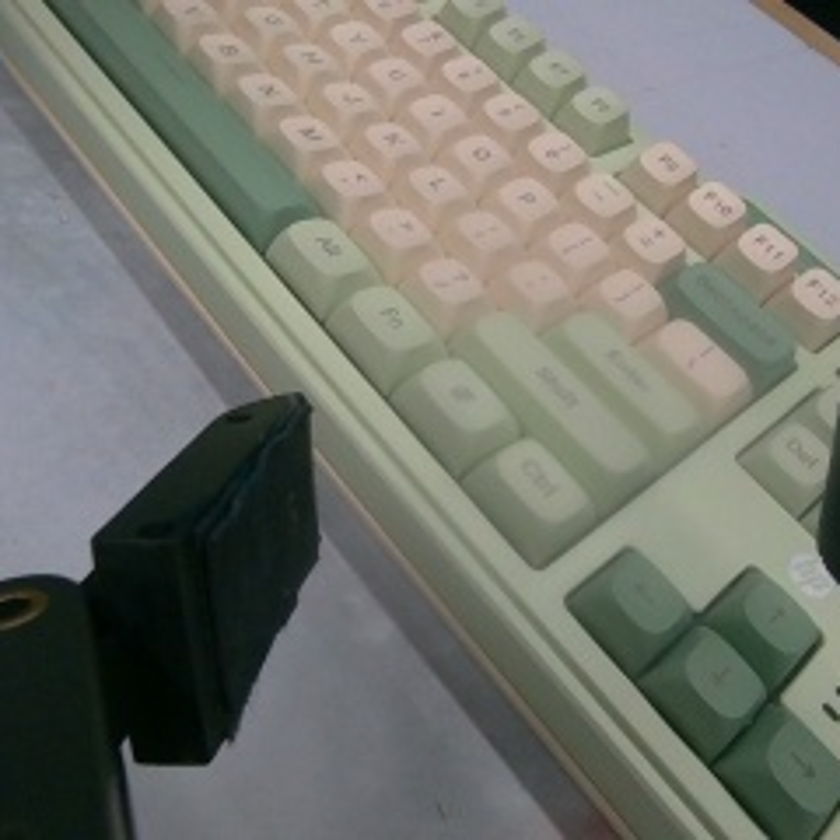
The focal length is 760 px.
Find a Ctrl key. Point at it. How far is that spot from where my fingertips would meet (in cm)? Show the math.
Where the fingertips would meet: at (569, 464), depth ≈ 11.2 cm
Ctrl key: at (523, 488), depth ≈ 14.6 cm
Forward = object depth - fingertip depth = 14.6 - 11.2 = 3.4 cm
Right of the fingertips ≈ -0.6 cm
Down from the fingertips ≈ 0.7 cm
Total distance = √(forward² + right² + down²) = √(3.4² + (-0.6)² + 0.7²) = 3.5 cm
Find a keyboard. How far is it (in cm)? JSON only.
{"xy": [575, 344], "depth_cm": 17.1}
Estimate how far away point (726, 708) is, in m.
0.130
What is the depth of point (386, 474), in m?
0.149
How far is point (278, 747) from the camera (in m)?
0.132
